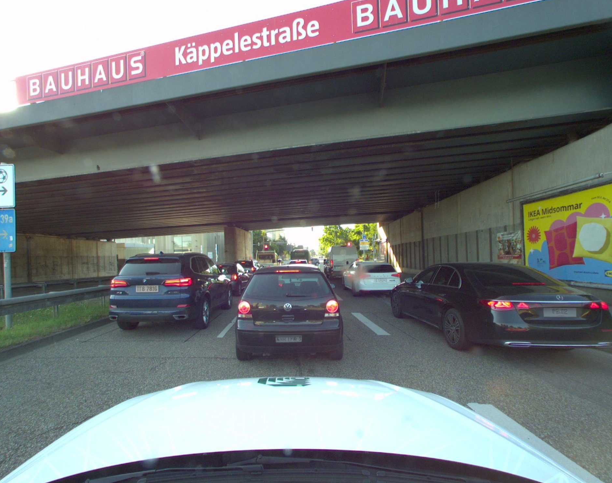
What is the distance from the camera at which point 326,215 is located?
29416 millimetres

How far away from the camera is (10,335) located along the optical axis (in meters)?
5.40

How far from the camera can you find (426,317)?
6.66m

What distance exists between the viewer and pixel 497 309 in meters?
4.69

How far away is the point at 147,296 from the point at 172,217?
19.0 m

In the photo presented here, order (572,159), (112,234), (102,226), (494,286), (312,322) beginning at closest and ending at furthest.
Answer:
(312,322)
(494,286)
(572,159)
(102,226)
(112,234)

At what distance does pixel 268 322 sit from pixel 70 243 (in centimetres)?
3889

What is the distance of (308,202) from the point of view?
20.6 m

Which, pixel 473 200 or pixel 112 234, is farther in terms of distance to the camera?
pixel 112 234

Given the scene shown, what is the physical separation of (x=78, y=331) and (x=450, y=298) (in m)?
7.59

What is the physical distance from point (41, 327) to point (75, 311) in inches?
83.3

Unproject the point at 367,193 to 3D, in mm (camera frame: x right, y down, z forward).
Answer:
(3403, -2657, 18450)

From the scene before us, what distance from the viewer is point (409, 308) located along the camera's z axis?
24.7 feet

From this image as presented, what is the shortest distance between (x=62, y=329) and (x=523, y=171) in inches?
578

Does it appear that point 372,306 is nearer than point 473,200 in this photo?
Yes

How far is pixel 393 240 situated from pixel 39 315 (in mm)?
27283

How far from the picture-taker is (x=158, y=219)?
23.9 m

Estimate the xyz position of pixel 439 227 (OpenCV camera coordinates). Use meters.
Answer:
(7.79, -0.78, 19.59)

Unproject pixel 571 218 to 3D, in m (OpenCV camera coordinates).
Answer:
(7.51, -0.62, 9.78)

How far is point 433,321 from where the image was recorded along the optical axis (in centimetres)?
646

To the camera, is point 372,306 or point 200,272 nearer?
point 200,272

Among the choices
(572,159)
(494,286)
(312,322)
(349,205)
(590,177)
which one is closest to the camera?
(312,322)

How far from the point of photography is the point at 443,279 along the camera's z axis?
6.20 meters
